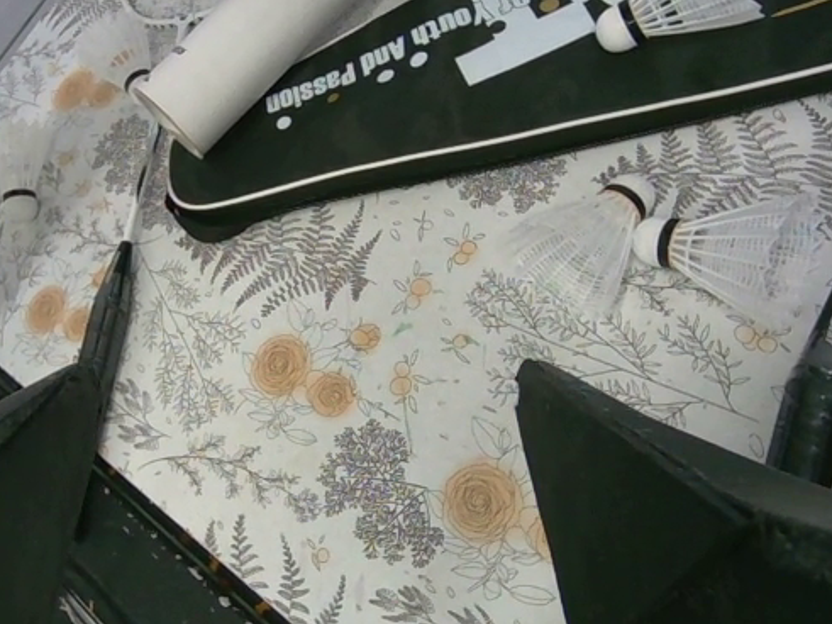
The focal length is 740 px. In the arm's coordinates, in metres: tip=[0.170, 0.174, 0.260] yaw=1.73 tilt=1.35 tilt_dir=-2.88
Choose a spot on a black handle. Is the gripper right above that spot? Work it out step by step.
Black handle: pixel (814, 414)
Going straight down, the gripper lands at: (530, 532)
Gap right in the picture ≈ 0.125 m
Gap up in the picture ≈ 0.037 m
Picture right, in the arm's axes = (cos(yaw), sin(yaw)) = (cos(1.73), sin(1.73)) = (-0.159, 0.987)
Picture up, in the arm's axes = (-sin(yaw), cos(yaw)) = (-0.987, -0.159)
Move = gap right × picture right + gap up × picture up = 0.125 × (-0.159, 0.987) + 0.037 × (-0.987, -0.159) = (-0.056, 0.117) m
Target = tip + move = (0.170, 0.174) + (-0.056, 0.117) = (0.114, 0.291) m
Length of the move = √((-0.056)² + 0.117²) = 0.130 m
Lined up (within 0.02 m)? 0.130 ≥ 0.02, so no
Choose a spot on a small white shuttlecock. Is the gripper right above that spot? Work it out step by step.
Small white shuttlecock: pixel (575, 239)
Going straight down, the gripper lands at: (530, 532)
Gap right in the picture ≈ 0.044 m
Gap up in the picture ≈ 0.152 m
Picture right, in the arm's axes = (cos(yaw), sin(yaw)) = (cos(1.73), sin(1.73)) = (-0.159, 0.987)
Picture up, in the arm's axes = (-sin(yaw), cos(yaw)) = (-0.987, -0.159)
Move = gap right × picture right + gap up × picture up = 0.044 × (-0.159, 0.987) + 0.152 × (-0.987, -0.159) = (-0.157, 0.019) m
Target = tip + move = (0.170, 0.174) + (-0.157, 0.019) = (0.013, 0.193) m
Length of the move = √((-0.157)² + 0.019²) = 0.158 m
Lined up (within 0.02 m)? 0.158 ≥ 0.02, so no
